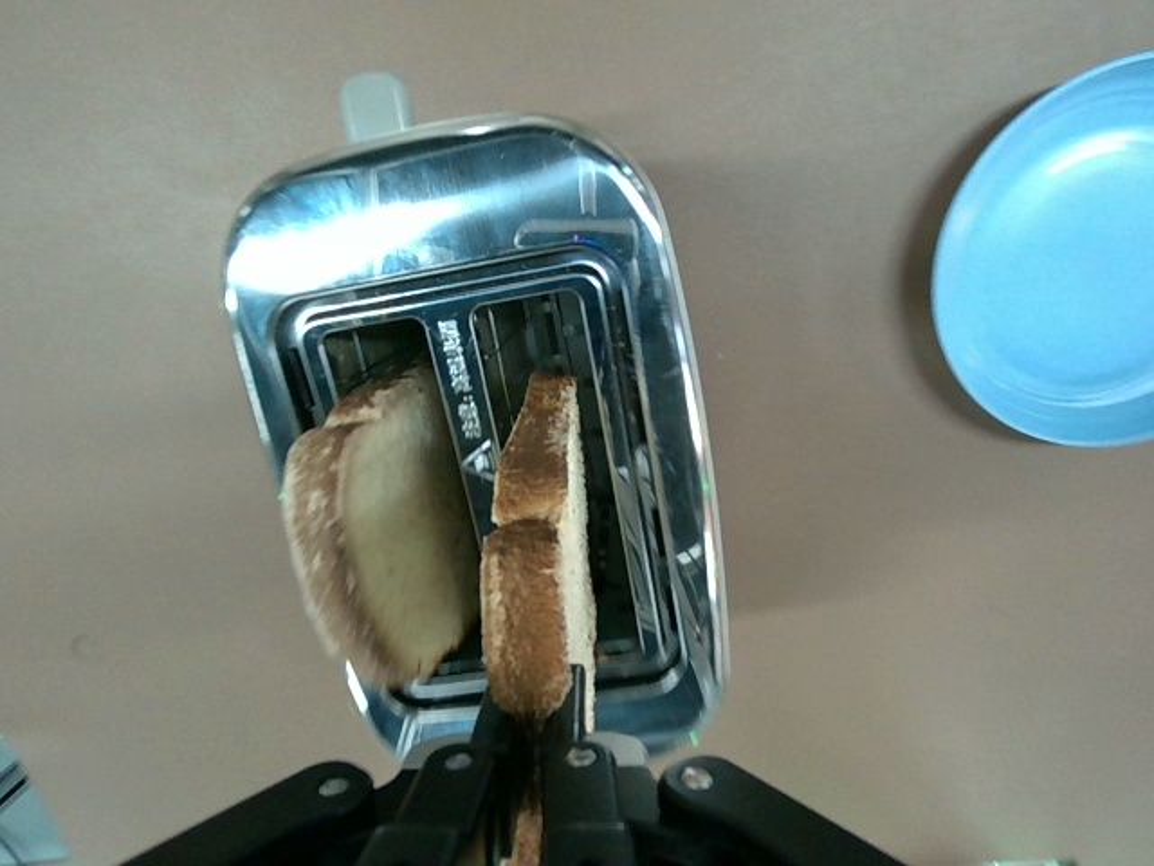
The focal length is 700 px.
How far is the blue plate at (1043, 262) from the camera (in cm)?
36.7
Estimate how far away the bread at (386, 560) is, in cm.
23.6
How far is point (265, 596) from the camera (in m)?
0.472
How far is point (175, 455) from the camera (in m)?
0.443
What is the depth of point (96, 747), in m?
0.520
